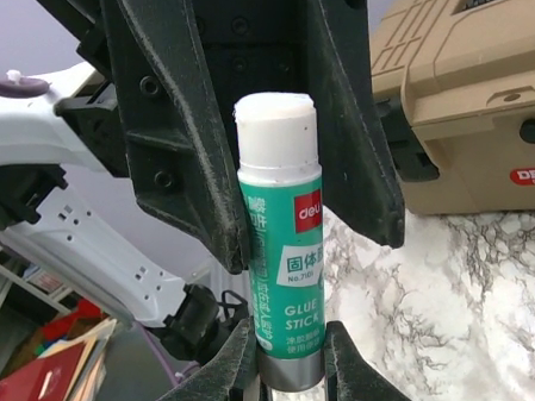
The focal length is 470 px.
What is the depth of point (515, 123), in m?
0.432
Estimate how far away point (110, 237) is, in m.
0.518
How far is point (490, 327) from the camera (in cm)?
48.4
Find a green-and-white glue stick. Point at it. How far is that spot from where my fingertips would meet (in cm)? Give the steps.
Where the fingertips would meet: pixel (299, 330), depth ~ 14.9 cm
Green-and-white glue stick: pixel (279, 173), depth ~ 9.9 cm
Forward = object depth - fingertip depth = 9.9 - 14.9 = -5.0 cm
Right of the fingertips ~ -0.2 cm
Down from the fingertips ~ -4.0 cm
Distance = sqrt(forward**2 + right**2 + down**2) = sqrt((-5.0)**2 + (-0.2)**2 + (-4.0)**2) = 6.4 cm
